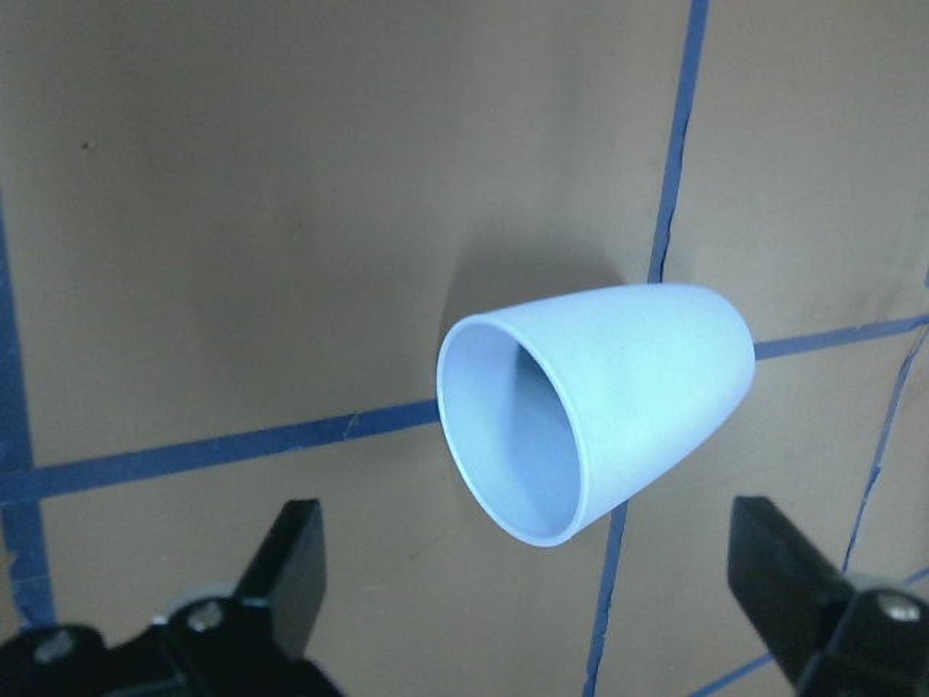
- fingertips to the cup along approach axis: 0.05 metres
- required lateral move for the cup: right
